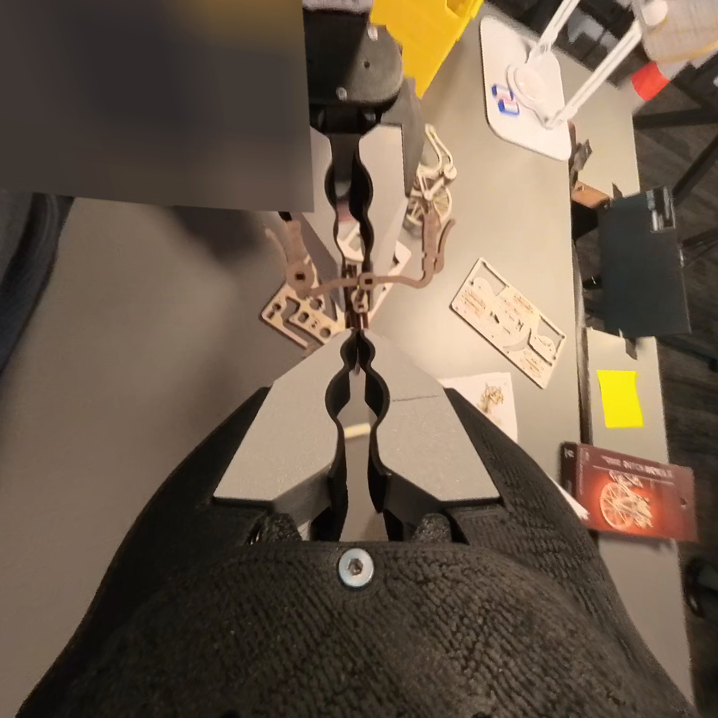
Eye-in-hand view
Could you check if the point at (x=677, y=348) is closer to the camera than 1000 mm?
no
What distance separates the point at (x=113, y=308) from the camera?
It's 247 mm away.
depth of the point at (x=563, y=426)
Maybe 386 mm.
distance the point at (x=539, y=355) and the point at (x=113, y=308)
The distance is about 462 mm.
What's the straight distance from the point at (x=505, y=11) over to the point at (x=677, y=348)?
Best guess: 2120 mm.
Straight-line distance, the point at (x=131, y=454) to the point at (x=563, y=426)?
That's roughly 464 mm.
